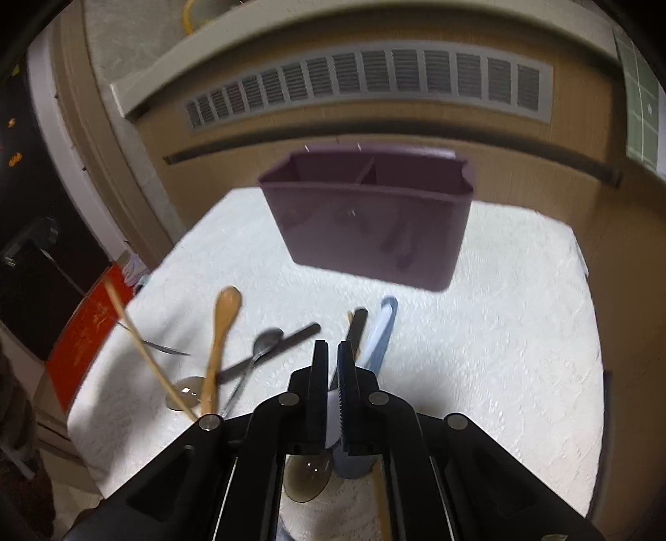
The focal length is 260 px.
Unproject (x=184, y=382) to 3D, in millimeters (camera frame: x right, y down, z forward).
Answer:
(-138, 94, 199)

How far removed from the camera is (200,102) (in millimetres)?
324

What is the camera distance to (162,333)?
0.831 feet

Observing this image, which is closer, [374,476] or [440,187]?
[374,476]

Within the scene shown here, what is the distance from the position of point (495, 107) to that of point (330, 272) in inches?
11.07

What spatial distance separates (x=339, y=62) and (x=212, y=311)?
0.338m

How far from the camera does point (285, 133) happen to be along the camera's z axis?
0.344 meters

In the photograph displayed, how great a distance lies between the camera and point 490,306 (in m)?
0.204

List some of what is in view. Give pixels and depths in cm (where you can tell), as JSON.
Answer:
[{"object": "red mat", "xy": [88, 329]}, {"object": "chopstick", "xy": [146, 354]}, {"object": "blue spoon", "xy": [381, 333], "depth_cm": 20.7}, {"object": "dark spoon", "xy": [258, 354], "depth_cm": 21.5}, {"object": "white towel", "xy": [520, 333], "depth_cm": 17.9}, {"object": "wooden spoon", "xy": [221, 329], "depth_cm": 23.7}]

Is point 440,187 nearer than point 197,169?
Yes

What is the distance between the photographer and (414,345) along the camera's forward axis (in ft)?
0.652

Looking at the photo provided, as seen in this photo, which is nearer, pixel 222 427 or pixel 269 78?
pixel 222 427

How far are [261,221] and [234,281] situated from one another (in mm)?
115

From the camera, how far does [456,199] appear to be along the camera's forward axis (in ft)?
0.496

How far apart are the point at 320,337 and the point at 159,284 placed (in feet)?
0.869

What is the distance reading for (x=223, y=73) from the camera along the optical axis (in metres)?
0.274

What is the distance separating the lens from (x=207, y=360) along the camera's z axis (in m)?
0.223

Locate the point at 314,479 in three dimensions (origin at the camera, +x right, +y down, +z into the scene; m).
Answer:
(-0.011, 0.134, 0.136)
